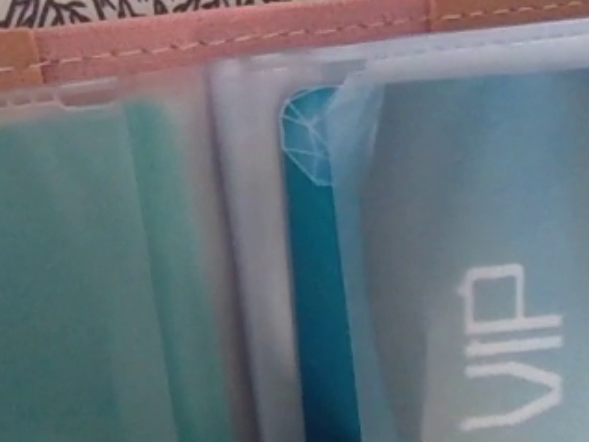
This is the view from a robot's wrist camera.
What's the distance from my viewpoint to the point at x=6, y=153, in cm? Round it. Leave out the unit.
8

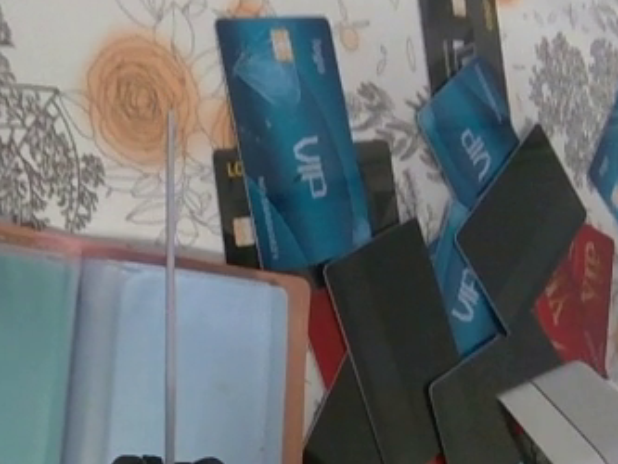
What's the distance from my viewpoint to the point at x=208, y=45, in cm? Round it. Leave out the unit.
26

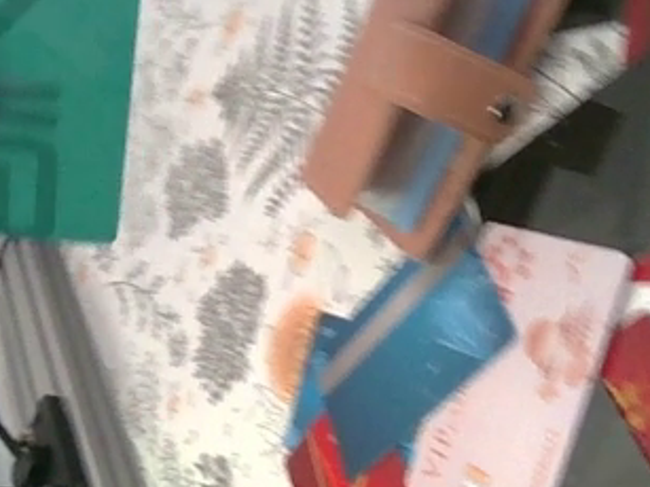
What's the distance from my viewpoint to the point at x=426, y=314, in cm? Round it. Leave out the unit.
30

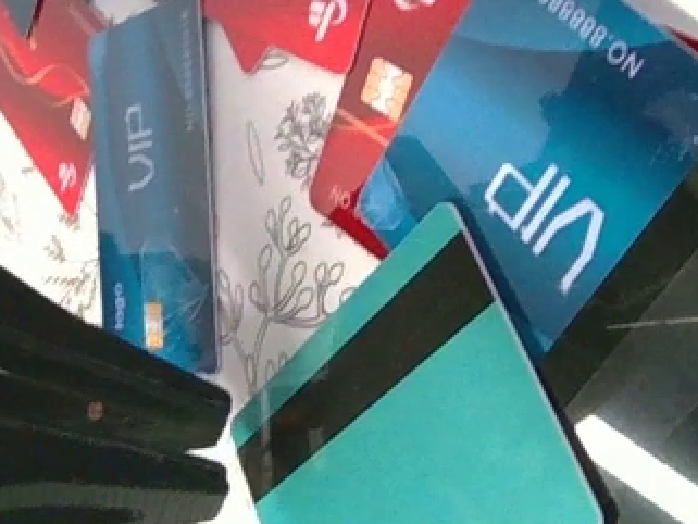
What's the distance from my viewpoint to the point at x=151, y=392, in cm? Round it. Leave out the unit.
17

